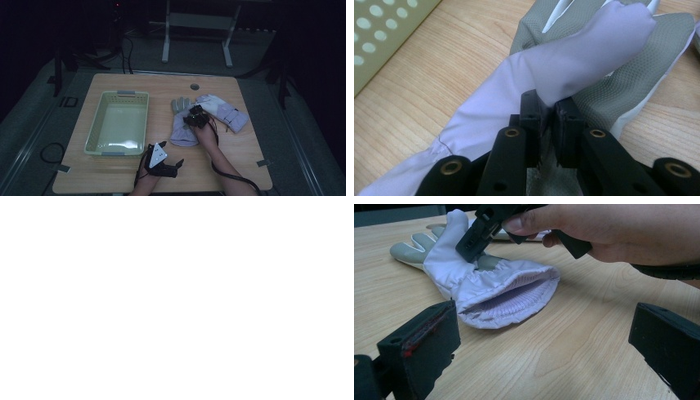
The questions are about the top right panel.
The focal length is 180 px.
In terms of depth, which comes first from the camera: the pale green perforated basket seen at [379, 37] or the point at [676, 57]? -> The point at [676, 57].
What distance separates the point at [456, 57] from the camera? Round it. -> Approx. 0.17 meters.
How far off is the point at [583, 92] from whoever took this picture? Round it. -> Approx. 0.10 meters.
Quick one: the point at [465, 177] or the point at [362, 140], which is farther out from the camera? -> The point at [362, 140].
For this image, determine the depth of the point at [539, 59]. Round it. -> Approx. 0.09 meters.
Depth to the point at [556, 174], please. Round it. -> Approx. 0.09 meters.
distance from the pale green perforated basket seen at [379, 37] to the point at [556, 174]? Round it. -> Approx. 0.20 meters.
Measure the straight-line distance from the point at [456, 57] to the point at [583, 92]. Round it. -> Approx. 0.13 meters.
